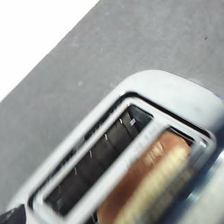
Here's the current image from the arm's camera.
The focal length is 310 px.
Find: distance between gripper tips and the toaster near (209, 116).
Roughly 0.198 m
